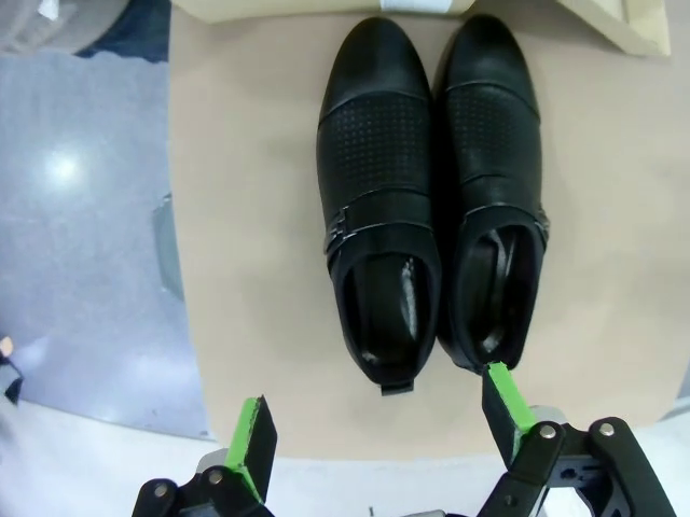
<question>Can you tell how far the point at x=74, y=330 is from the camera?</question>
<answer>4.8 feet</answer>
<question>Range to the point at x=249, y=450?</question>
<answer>0.4 feet</answer>
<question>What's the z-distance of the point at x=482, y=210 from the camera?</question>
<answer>0.8 feet</answer>
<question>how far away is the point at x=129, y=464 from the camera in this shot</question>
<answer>5.6 feet</answer>
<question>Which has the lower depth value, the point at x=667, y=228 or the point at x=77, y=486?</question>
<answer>the point at x=667, y=228</answer>
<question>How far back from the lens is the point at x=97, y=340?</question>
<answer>4.8 feet</answer>
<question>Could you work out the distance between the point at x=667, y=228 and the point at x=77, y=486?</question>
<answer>9.6 feet</answer>
